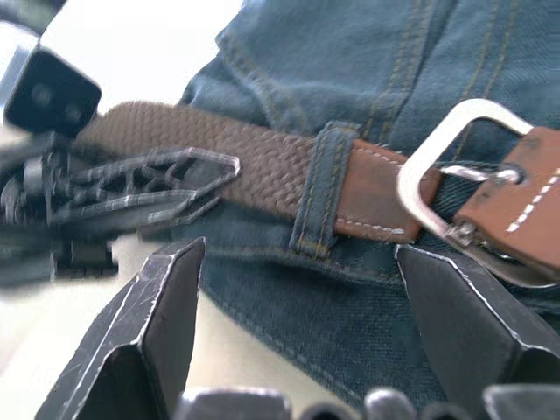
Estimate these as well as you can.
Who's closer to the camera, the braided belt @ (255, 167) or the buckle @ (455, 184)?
The buckle, I think.
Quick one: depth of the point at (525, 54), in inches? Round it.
Roughly 4 inches from the viewpoint.
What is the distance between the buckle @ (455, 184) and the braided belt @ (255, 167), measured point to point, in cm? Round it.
Roughly 7 centimetres.
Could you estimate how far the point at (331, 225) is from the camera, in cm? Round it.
Estimated at 11 centimetres.
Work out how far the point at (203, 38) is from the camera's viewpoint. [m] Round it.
Roughly 0.25 metres.
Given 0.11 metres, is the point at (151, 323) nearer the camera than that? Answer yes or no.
yes
